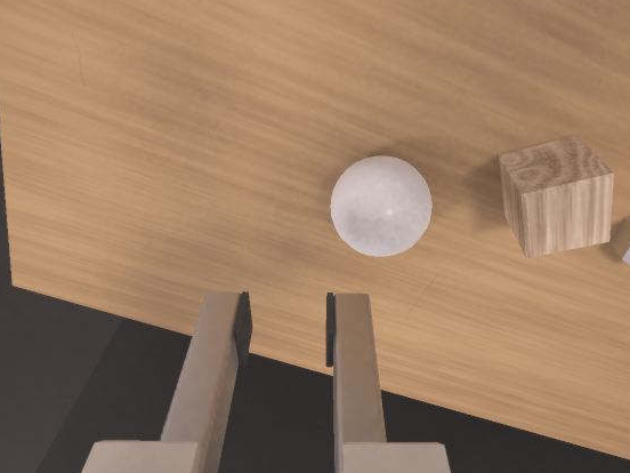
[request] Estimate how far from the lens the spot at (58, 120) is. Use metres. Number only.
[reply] 0.198
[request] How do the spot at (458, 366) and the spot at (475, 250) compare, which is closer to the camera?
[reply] spot at (475, 250)
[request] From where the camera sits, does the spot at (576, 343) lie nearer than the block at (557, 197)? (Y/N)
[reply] N.
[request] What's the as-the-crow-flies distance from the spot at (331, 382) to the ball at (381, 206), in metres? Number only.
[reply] 0.588
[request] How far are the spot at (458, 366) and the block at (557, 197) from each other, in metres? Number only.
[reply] 0.153
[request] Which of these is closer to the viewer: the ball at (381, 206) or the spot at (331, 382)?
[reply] ball at (381, 206)
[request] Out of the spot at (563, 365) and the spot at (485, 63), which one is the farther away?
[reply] spot at (563, 365)
